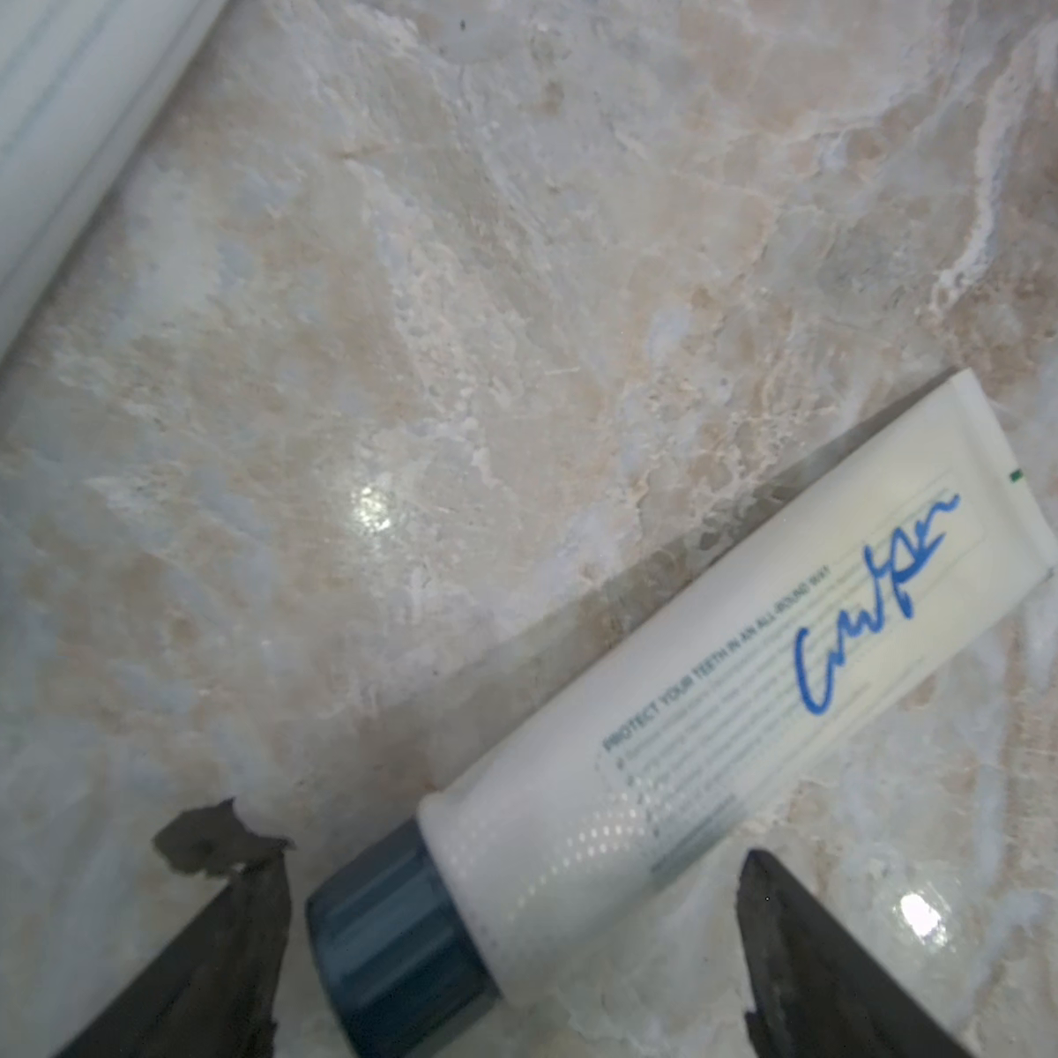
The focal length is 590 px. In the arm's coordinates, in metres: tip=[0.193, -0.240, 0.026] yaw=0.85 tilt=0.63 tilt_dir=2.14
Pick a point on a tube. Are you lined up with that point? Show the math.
Tube: at (913, 545)
Where the gripper would land if lowered vertically: (521, 866)
Offset right in the picture: about 0.085 m
Offset up in the picture: about 0.050 m
Picture right, in the arm's axes = (cos(yaw), sin(yaw)) = (cos(0.85), sin(0.85)) = (0.660, 0.751)
Picture up, in the arm's axes = (-sin(yaw), cos(yaw)) = (-0.751, 0.660)
Move = offset right * picture right + offset up * picture up = 0.085 * (0.660, 0.751) + 0.050 * (-0.751, 0.660) = (0.019, 0.097) m
Goal = tip + move = (0.193, -0.240) + (0.019, 0.097) = (0.212, -0.143) m
Distance to move = sqrt(0.019^2 + 0.097^2) = 0.099 m
Lined up (within 0.02 m)? 0.099 >= 0.02, so no
